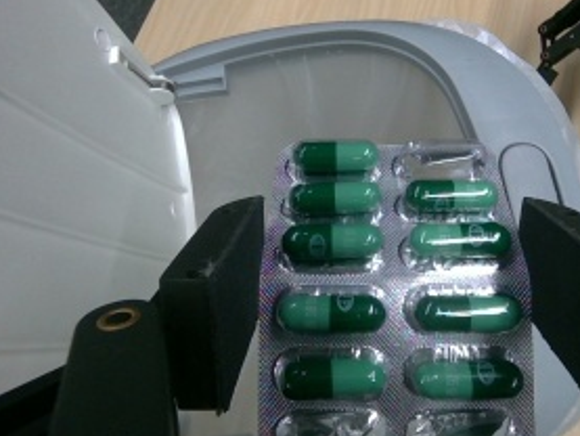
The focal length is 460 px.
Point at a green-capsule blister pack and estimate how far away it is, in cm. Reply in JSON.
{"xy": [396, 357], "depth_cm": 8.0}
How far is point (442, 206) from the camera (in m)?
0.090
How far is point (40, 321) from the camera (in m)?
0.120
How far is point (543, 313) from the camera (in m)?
0.087
